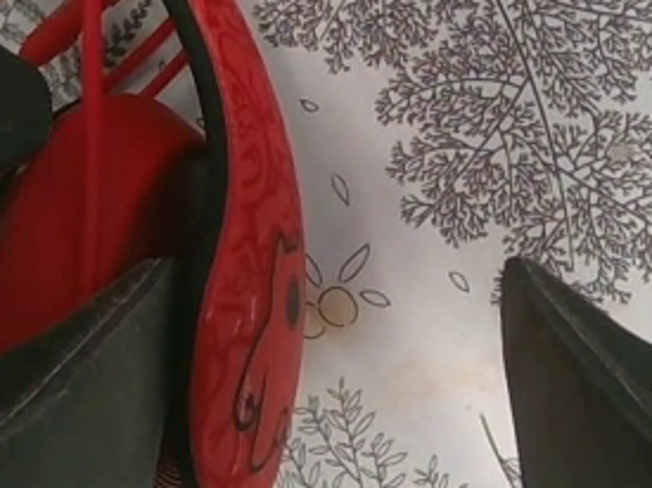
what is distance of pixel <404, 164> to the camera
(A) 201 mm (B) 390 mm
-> A
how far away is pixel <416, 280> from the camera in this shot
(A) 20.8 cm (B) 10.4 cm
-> A
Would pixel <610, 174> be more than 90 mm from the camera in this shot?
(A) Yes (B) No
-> A
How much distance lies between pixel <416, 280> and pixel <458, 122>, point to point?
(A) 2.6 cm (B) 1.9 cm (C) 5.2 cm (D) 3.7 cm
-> D
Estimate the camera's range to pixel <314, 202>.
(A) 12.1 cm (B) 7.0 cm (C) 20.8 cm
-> C
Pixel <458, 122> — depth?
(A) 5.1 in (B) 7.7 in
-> B
